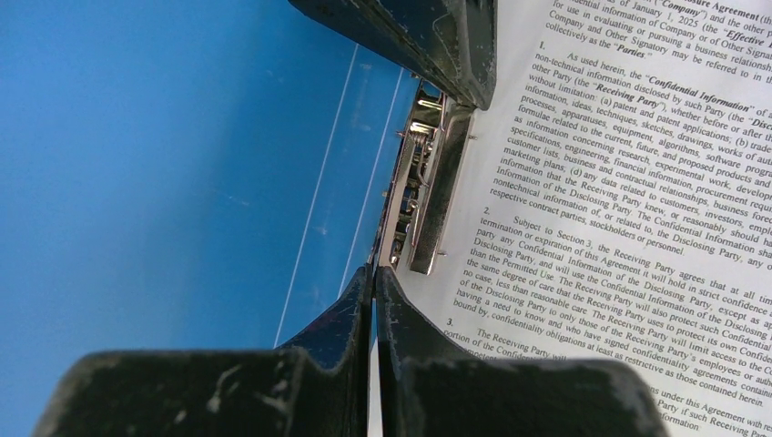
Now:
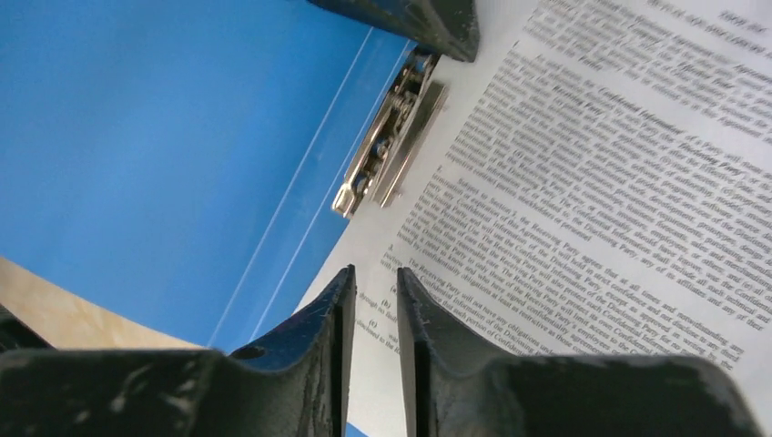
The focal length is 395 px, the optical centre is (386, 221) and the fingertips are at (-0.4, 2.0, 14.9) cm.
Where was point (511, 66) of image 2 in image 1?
[542, 72]
